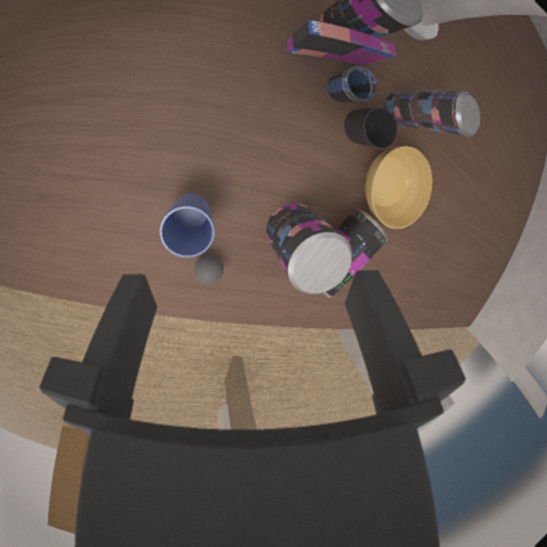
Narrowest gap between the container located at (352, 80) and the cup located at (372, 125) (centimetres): 1.1
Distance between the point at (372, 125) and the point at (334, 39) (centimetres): 14.4
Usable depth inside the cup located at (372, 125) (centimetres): 4.6
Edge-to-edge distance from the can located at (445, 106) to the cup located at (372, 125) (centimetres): 2.4
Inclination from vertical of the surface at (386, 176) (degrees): 90
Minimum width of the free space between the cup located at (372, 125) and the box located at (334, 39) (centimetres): 6.6
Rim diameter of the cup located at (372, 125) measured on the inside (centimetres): 5.1
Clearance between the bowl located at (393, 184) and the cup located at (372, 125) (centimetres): 0.9
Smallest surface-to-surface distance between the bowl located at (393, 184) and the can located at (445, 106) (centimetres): 2.9
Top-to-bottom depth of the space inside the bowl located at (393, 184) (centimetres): 4.0
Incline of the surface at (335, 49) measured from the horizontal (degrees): 90
